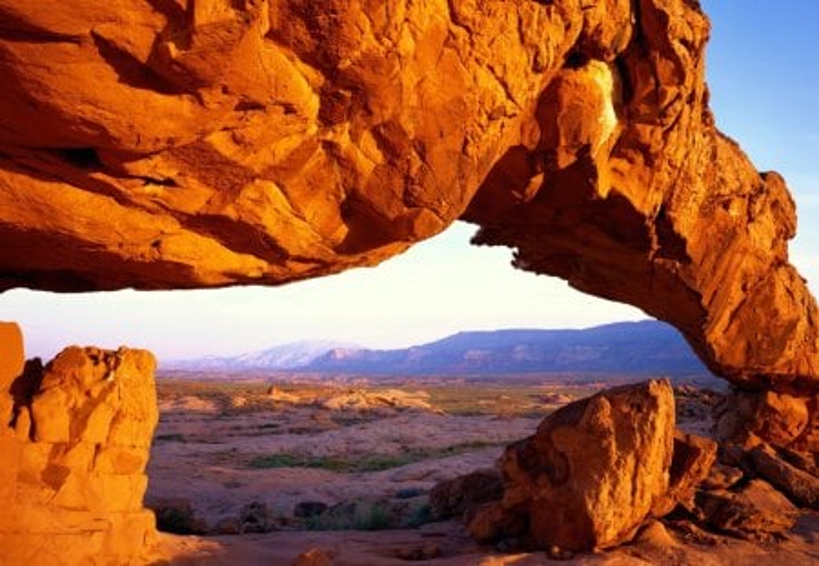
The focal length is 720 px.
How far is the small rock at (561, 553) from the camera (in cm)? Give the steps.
Endpoints: (548, 550), (574, 556)
Physical size ~ 31.9 cm
Size in pixels = sqrt((574 - 548)**2 + (556 - 550)**2) = 27 px
Depth = focal length * physical size / size in pixels = 720 * 31.9 / 27 = 850.7 cm
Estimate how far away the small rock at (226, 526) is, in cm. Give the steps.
Endpoints: (214, 527), (239, 527)
Physical size ~ 39.4 cm
Size in pixels = 239 - 214 = 25 px
Depth = focal length * physical size / size in pixels = 720 * 39.4 / 25 = 1134.7 cm
